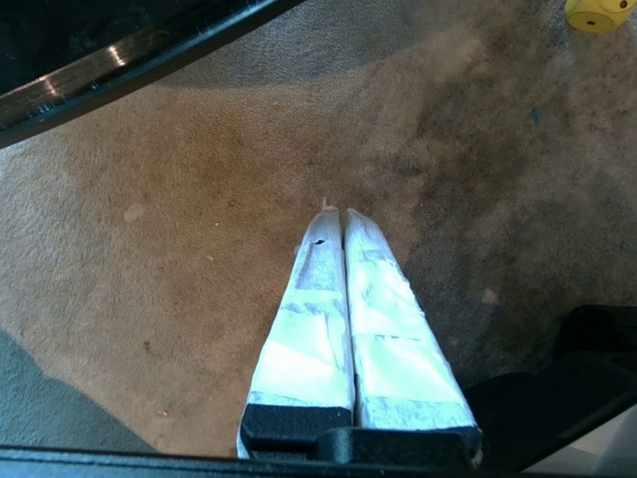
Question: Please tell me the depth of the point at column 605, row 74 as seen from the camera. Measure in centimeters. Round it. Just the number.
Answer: 50

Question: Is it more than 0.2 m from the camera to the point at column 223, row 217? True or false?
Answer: true

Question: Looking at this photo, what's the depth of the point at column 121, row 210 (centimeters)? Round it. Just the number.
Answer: 52

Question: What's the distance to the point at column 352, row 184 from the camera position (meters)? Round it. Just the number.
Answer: 0.52

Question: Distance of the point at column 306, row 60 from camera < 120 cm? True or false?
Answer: true

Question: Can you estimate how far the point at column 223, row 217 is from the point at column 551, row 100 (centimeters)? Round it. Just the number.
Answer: 41

